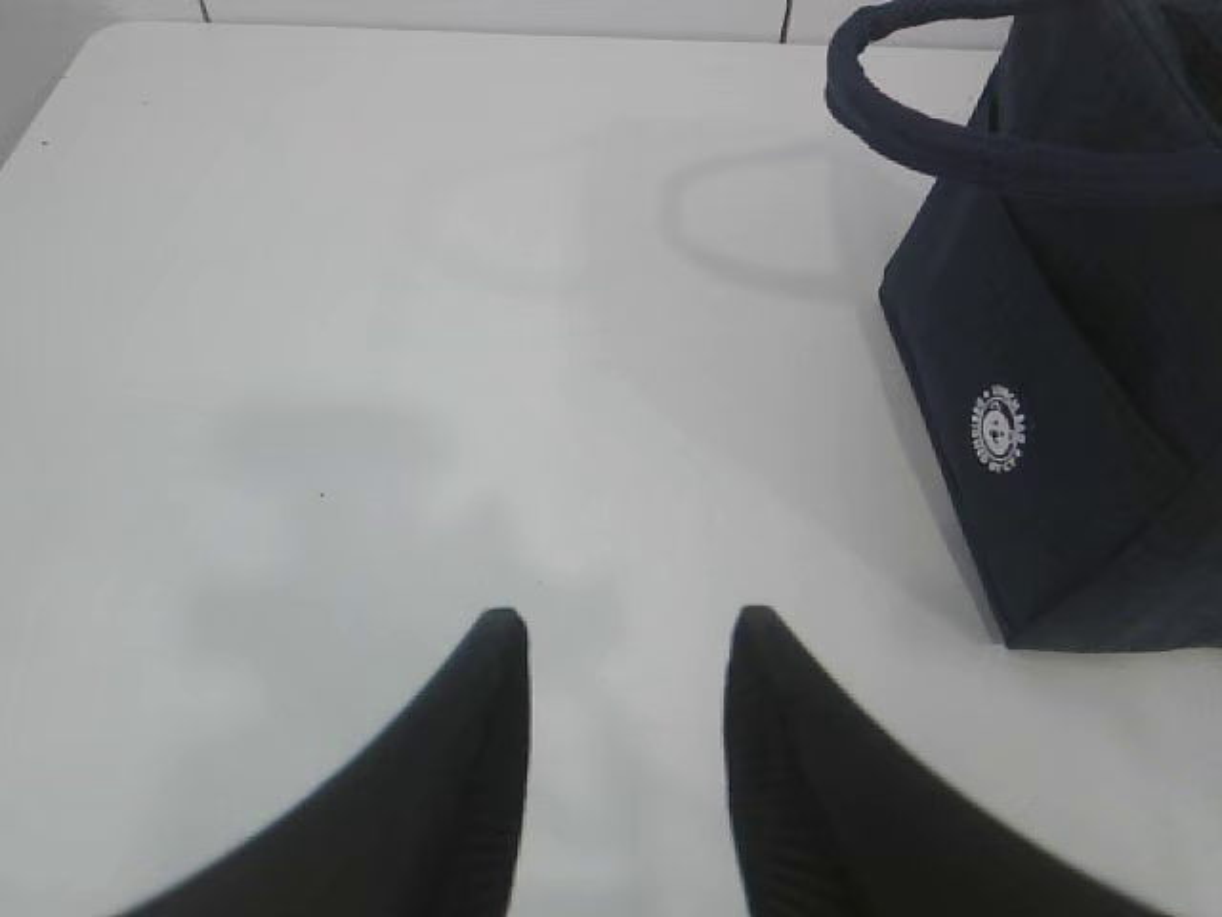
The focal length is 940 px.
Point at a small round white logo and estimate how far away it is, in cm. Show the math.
Location: (1003, 430)
Endpoints: (998, 384), (998, 472)
Size in the image = 472 − 384 = 88 px
Actual size ≈ 2.6 cm
Depth = focal length × actual size ÷ size in the image = 940 × 2.6 ÷ 88 = 27.8 cm
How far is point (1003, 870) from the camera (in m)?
0.07
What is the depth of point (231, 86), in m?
0.47
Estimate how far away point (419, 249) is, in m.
0.40
